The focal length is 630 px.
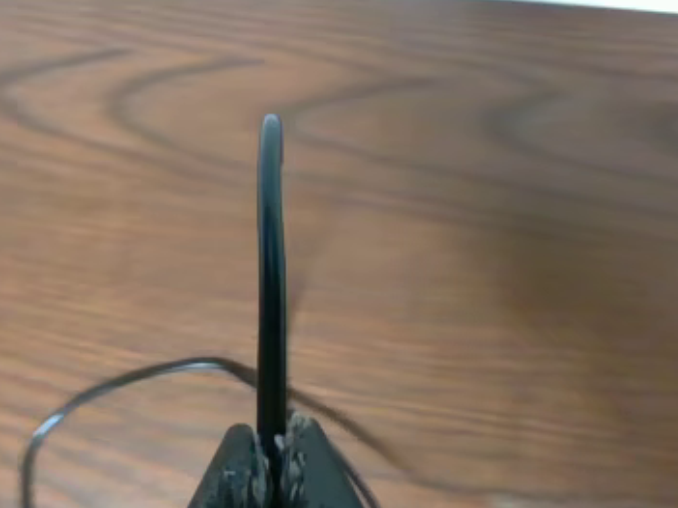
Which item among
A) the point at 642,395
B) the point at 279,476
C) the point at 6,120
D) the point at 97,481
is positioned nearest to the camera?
the point at 279,476

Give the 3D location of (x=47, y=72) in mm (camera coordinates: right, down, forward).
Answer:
(-196, -123, 401)

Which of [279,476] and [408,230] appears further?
[408,230]

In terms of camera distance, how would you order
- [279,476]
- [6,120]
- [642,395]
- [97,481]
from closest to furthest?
[279,476]
[97,481]
[642,395]
[6,120]

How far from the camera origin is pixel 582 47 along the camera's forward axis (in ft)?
1.35

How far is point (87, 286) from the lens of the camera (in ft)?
1.17

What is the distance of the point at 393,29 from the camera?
413 millimetres

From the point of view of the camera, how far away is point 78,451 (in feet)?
1.08

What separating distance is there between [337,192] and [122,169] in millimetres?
135

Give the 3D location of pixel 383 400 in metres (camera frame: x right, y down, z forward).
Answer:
(0.023, 0.079, 0.342)

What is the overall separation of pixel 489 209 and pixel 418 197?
1.62 inches

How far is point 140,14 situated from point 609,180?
31.7 centimetres

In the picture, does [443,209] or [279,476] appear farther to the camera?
[443,209]

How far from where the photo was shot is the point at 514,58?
407mm

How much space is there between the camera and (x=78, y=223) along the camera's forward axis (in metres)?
0.37

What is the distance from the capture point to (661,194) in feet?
1.25

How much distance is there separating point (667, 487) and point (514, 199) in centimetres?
16.7

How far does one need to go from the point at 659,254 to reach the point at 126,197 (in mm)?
309

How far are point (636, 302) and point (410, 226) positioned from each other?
0.13 m

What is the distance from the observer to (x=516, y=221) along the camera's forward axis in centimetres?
37.5

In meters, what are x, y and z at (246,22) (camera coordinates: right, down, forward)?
(-0.062, -0.155, 0.414)

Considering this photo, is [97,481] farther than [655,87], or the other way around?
[655,87]

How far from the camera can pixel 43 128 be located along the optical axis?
0.39 meters
